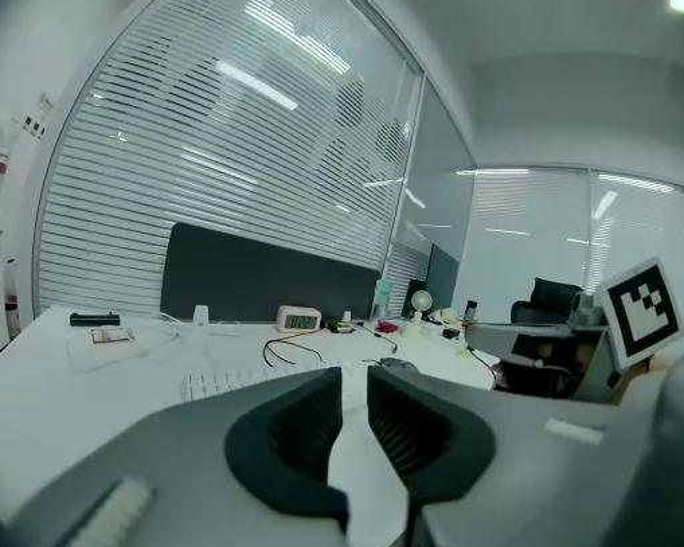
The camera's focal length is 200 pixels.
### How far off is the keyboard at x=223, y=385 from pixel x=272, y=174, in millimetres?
~585 millimetres

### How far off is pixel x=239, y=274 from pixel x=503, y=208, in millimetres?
~2390 millimetres

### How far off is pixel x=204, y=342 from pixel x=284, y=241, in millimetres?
~386 millimetres

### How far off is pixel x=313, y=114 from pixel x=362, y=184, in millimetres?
~353 millimetres

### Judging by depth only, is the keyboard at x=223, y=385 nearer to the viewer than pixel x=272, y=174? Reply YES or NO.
YES

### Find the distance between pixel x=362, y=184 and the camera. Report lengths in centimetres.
Maybe 86.0 centimetres.

